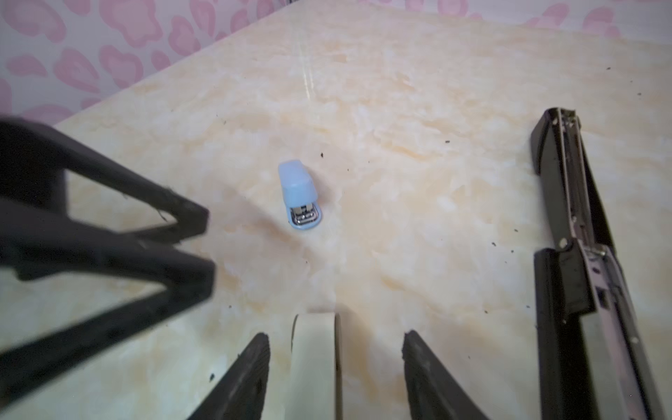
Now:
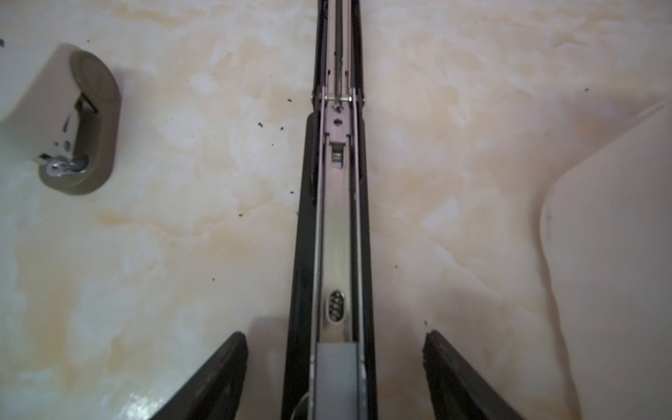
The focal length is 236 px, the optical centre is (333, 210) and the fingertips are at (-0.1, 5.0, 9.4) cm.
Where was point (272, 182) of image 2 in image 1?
[509, 292]
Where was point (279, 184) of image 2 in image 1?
[516, 296]
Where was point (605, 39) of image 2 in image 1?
out of view
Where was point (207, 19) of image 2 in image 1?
[444, 159]
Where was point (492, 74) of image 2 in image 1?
out of view
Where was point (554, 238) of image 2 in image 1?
out of view
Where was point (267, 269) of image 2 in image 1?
[514, 366]
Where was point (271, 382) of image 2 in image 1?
out of view
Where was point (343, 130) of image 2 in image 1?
[602, 278]
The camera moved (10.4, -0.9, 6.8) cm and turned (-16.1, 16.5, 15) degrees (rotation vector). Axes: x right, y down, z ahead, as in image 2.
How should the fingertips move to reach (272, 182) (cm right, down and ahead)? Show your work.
Match in image 1: (509, 292)
Lens distortion: small
Without the rotation = (509, 292) rotated by (16.1, -16.5, -15) degrees = (421, 185)
Parallax in x = 421 - 272 = 149 px
Pixels from centre = 421 - 333 = 88 px
Depth = (focal length * move right - pixels from centre * move ahead) / parallax = (236 * 10.4 - 88 * 6.8) / 149 = (2454.4 - 598.4) / 149 = 1856 / 149 = 12.5 cm
Right of the camera = (x - centre x) * depth / focal length = (272 - 333) * 12.5 / 236 = -3.2 cm
Down from the camera = (y - centre y) * depth / focal length = (182 - 210) * 12.5 / 236 = -1.5 cm
From the fingertips = (right, down, depth) - fingertips = (-3.2, -1.5, 12.5) - (-0.1, 5.0, 9.4) = (-3.1, -6.5, 3.1) cm
Between the fingers? no
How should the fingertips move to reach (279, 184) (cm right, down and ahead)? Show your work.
Match in image 1: (516, 296)
Lens distortion: small
Without the rotation = (516, 296) rotated by (16.1, -16.5, -15) degrees = (426, 187)
Parallax in x = 426 - 279 = 147 px
Pixels from centre = 426 - 333 = 93 px
Depth = (focal length * move right - pixels from centre * move ahead) / parallax = (236 * 10.4 - 93 * 6.8) / 147 = (2454.4 - 632.4) / 147 = 1822 / 147 = 12.4 cm
Right of the camera = (x - centre x) * depth / focal length = (279 - 333) * 12.4 / 236 = -2.8 cm
Down from the camera = (y - centre y) * depth / focal length = (184 - 210) * 12.4 / 236 = -1.4 cm
From the fingertips = (right, down, depth) - fingertips = (-2.8, -1.4, 12.4) - (-0.1, 5.0, 9.4) = (-2.7, -6.4, 3.0) cm
Between the fingers? no
